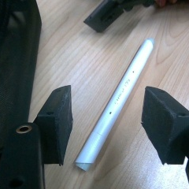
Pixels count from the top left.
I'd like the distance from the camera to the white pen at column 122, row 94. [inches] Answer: It's 6.0 inches away.
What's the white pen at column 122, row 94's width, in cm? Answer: Something like 1.2 centimeters.
